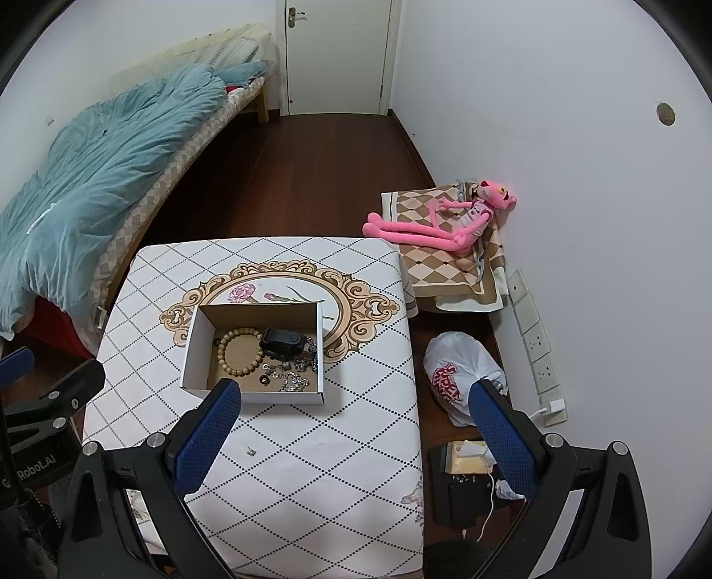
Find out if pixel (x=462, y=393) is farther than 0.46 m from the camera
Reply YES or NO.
YES
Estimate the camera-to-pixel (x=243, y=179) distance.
The depth is 1.34 m.
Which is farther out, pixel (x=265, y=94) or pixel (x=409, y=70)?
Pixel (x=265, y=94) is deeper.
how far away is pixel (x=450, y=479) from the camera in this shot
I'd estimate 0.62 m.
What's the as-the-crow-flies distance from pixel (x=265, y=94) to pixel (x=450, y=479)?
Estimated: 2.61 m.
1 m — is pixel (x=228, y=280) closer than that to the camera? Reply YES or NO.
YES
